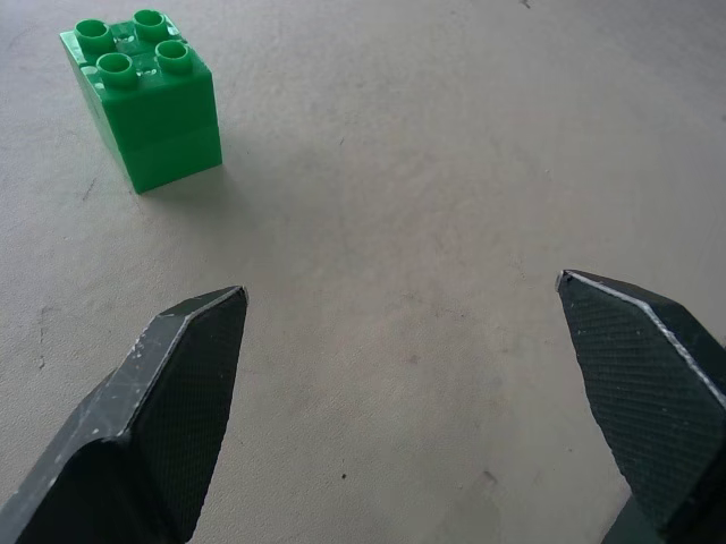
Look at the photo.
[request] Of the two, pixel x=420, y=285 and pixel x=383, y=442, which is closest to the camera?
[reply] pixel x=383, y=442
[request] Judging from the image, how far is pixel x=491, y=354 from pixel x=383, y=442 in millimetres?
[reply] 46 millimetres
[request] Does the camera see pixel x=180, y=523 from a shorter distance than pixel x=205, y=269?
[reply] yes
